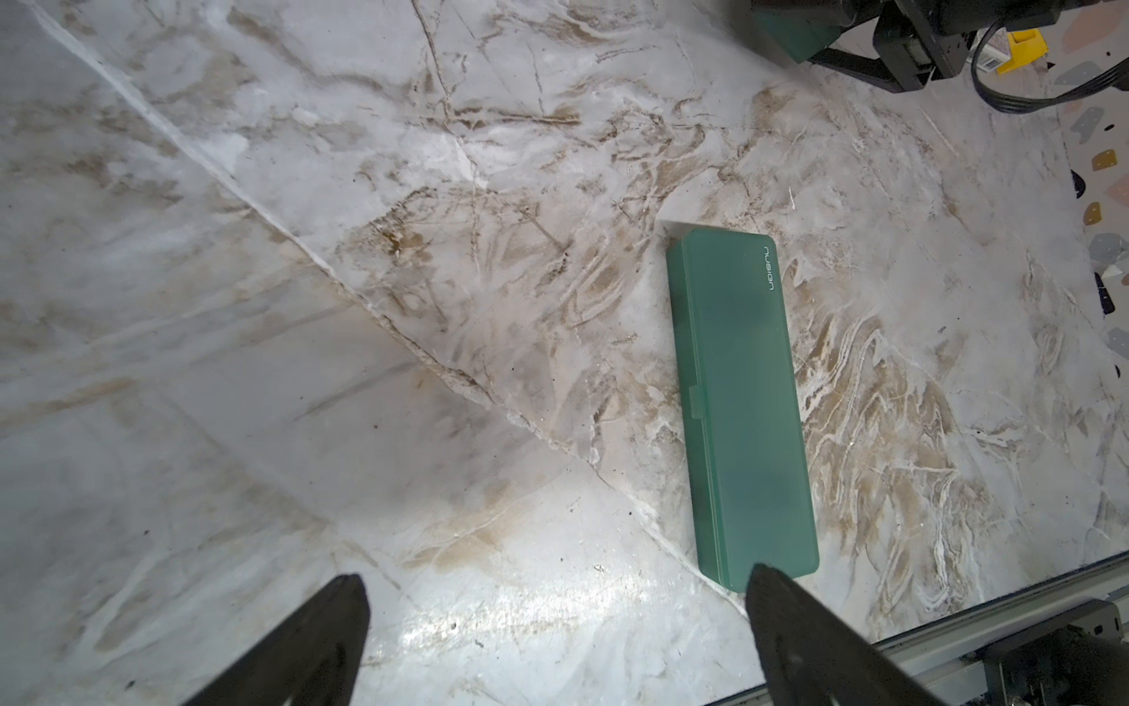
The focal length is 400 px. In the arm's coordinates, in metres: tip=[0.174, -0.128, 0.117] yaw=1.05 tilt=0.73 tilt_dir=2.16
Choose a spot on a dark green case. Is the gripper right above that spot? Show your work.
Dark green case: pixel (750, 491)
Going straight down, the gripper lands at: (477, 513)
Offset right in the picture ~ 0.147 m
Offset up in the picture ~ 0.006 m
Picture right, in the arm's axes = (cos(yaw), sin(yaw)) = (cos(1.05), sin(1.05)) = (0.498, 0.867)
Picture up, in the arm's axes = (-sin(yaw), cos(yaw)) = (-0.867, 0.498)
Move = offset right * picture right + offset up * picture up = 0.147 * (0.498, 0.867) + 0.006 * (-0.867, 0.498) = (0.068, 0.130) m
Target = tip + move = (0.174, -0.128) + (0.068, 0.130) = (0.242, 0.002) m
Length of the move = sqrt(0.068**2 + 0.130**2) = 0.147 m
Lined up (within 0.02 m)? 0.147 >= 0.02, so no
